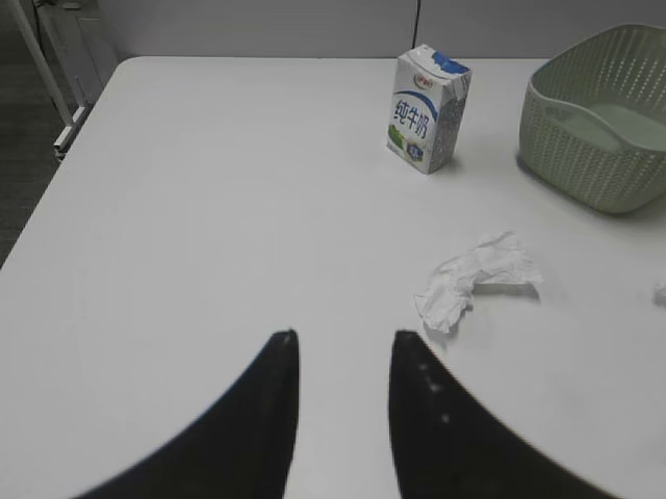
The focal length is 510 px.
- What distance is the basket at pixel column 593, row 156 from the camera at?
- 17.8 inches.
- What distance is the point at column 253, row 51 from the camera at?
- 27.8 inches.
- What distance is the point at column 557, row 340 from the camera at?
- 15.8 inches.
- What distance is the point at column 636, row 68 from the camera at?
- 22.3 inches.
